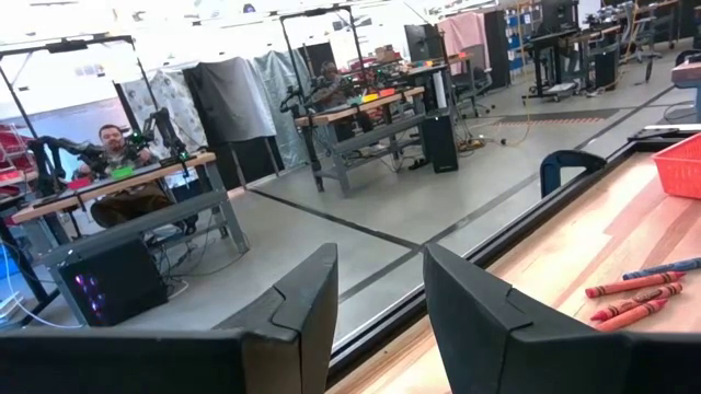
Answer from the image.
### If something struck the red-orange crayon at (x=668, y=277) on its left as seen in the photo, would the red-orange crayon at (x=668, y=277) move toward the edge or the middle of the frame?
the edge

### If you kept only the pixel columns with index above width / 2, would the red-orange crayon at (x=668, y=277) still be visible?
yes

